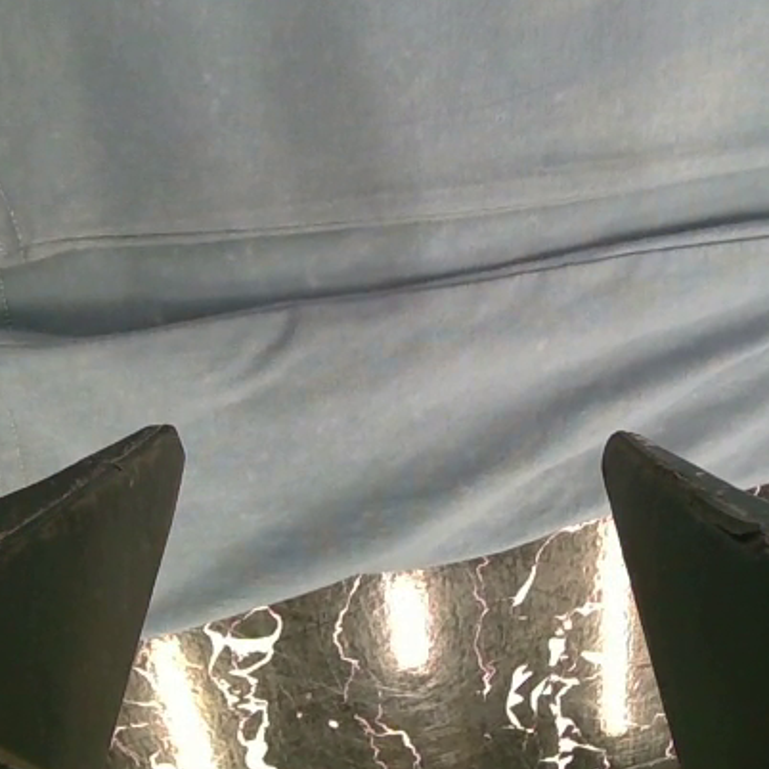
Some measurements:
The axial distance from the jaws to the grey-blue cloth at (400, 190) is 9.3 cm.
